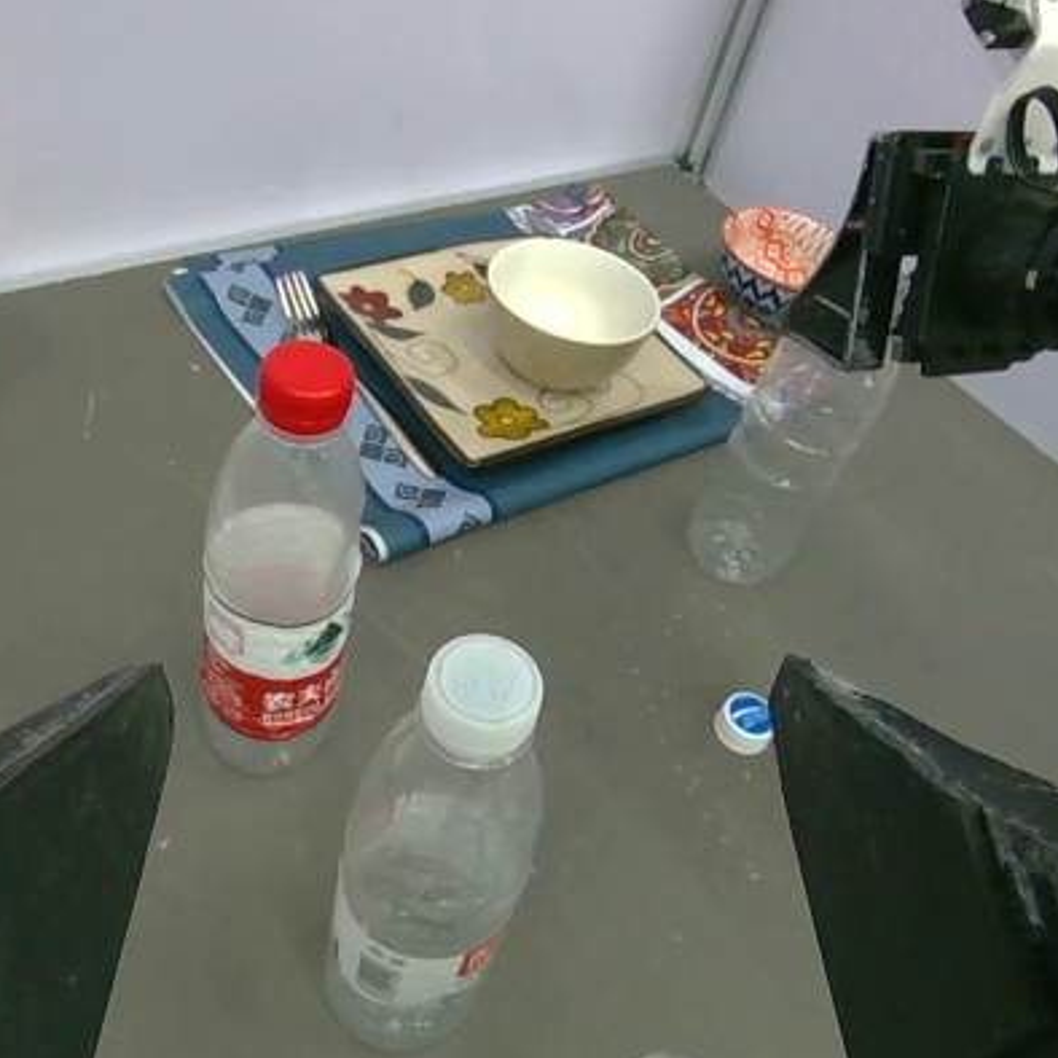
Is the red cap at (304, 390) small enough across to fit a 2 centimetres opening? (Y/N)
N

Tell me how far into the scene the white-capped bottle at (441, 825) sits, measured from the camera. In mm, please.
approximately 308 millimetres

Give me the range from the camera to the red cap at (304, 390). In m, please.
approximately 0.344 metres

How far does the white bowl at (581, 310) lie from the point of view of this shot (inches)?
approximately 28.6 inches

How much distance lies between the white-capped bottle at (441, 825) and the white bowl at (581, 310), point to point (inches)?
approximately 19.5 inches

